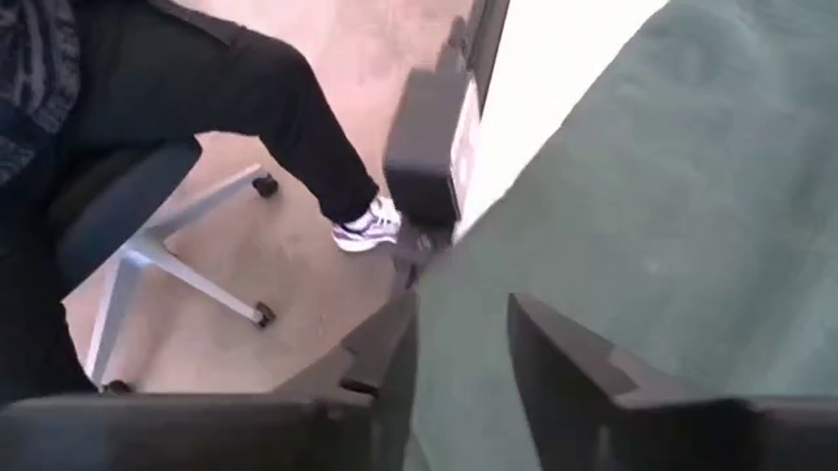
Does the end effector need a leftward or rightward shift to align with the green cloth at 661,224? Right
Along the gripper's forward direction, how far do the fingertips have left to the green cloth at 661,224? 7.5cm
